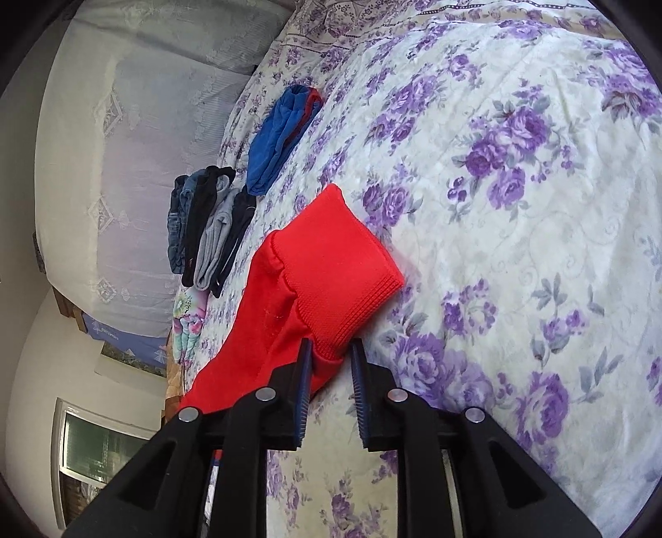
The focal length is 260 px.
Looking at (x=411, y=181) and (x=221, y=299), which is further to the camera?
(x=221, y=299)

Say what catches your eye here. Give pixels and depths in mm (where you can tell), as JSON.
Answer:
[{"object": "white lace curtain", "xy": [137, 165]}, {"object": "red pants", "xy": [326, 265], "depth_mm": 121}, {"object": "folded blue garment", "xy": [277, 140], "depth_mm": 388}]

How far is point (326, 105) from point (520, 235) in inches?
13.99

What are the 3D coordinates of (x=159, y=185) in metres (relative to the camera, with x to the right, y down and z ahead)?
(-0.648, -0.361, 0.744)

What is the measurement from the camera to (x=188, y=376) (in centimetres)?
87.9

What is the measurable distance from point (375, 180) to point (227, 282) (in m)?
0.483

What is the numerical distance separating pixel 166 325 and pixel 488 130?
161.4cm

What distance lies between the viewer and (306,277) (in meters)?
0.127

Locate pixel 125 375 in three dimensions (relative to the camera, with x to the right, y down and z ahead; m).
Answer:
(-1.704, 0.764, 1.472)

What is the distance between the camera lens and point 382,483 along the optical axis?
8.0 cm

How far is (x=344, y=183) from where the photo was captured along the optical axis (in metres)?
0.177

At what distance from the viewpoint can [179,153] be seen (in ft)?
2.216

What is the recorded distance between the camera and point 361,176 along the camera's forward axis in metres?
0.159

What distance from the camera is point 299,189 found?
286 mm

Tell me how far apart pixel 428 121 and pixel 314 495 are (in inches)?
8.80

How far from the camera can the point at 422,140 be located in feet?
0.377

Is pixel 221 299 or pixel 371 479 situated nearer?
pixel 371 479
